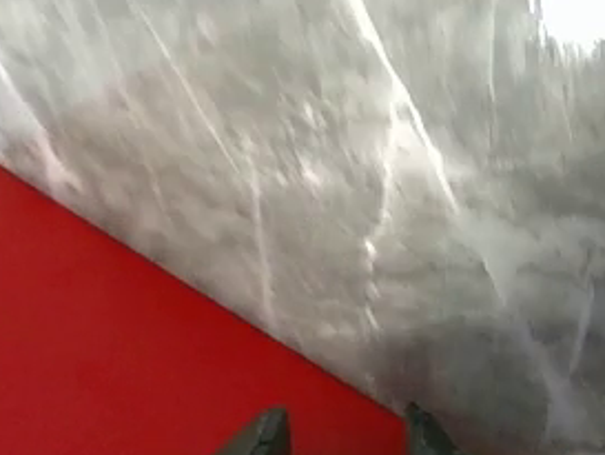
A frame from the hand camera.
Operator: From where this photo was taken, how far away is pixel (x=233, y=378), in inches? Format: JSON
Robot: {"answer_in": 6.6}
Operator: Depth estimate for pixel (x=411, y=451), please. (in inches) Format: JSON
Robot: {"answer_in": 4.9}
Operator: Estimate the real-world distance between pixel (x=233, y=378) and pixel (x=291, y=240). (in inches) Format: JSON
Robot: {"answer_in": 1.4}
Operator: Let me know the depth of pixel (x=353, y=300). (in inches) Format: JSON
Robot: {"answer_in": 5.7}
Operator: the camera and pixel (x=291, y=240) less than 4 inches apart? Format: JSON
Robot: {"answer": false}
Operator: Farther one, pixel (x=278, y=81) or pixel (x=413, y=380)? Format: JSON
Robot: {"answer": "pixel (x=413, y=380)"}
Operator: Find the real distance, not the image one, between pixel (x=413, y=380) and pixel (x=353, y=300). (in inches) Format: JSON
Robot: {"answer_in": 0.7}
